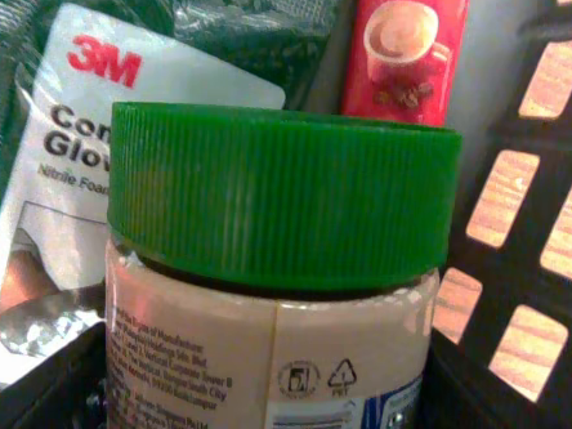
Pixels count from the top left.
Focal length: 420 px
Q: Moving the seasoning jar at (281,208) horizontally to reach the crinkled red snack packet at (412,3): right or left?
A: Right
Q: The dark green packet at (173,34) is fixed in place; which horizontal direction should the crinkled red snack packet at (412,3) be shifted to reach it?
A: Left
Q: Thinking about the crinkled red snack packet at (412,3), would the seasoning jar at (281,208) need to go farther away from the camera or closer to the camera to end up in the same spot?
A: Farther
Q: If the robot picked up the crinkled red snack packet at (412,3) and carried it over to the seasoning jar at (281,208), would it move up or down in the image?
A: Down
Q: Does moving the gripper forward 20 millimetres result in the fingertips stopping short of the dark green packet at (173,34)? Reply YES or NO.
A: YES
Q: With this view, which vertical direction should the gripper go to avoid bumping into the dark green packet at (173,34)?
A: Down
